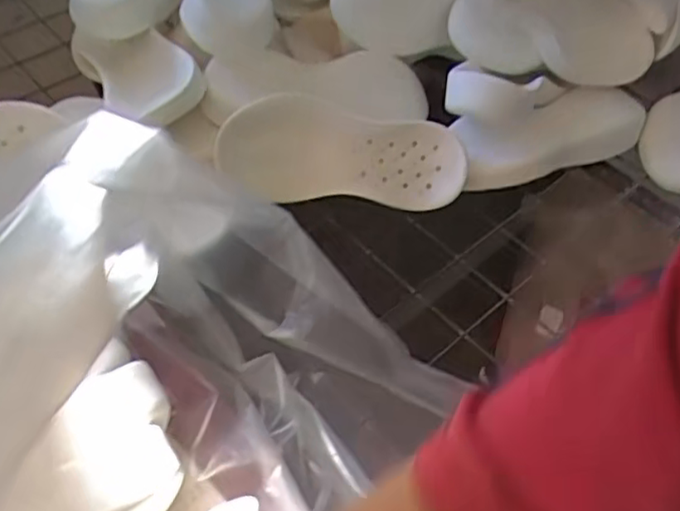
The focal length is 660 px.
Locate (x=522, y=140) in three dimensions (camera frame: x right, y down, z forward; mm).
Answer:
(201, -127, 725)

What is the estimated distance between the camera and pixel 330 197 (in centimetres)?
71.8

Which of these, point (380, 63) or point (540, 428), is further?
point (380, 63)

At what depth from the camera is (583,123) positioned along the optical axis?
2.436 feet

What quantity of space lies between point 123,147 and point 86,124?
5.3cm

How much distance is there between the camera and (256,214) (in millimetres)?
541

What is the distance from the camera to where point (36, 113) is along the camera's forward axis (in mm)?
655

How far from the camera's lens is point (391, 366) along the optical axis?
0.57 metres

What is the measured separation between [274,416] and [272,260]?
0.13m

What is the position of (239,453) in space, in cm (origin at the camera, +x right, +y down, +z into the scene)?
(-7.7, 15.2, 50.4)

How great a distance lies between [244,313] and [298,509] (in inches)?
6.54

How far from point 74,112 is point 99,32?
104mm

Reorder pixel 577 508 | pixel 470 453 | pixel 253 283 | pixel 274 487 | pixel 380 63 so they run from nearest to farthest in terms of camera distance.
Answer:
pixel 577 508 → pixel 470 453 → pixel 274 487 → pixel 253 283 → pixel 380 63

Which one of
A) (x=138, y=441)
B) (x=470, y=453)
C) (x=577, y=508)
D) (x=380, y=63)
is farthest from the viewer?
(x=380, y=63)

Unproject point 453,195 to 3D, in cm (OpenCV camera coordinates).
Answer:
(12.4, -6.6, 71.7)

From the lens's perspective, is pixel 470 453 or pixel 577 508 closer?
pixel 577 508

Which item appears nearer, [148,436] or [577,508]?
[577,508]

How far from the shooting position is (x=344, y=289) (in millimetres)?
573

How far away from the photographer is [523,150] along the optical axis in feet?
2.37

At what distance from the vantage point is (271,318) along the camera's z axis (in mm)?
568

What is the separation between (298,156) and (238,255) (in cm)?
20.0

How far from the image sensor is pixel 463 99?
70.5cm

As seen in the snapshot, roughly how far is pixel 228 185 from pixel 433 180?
0.27 meters
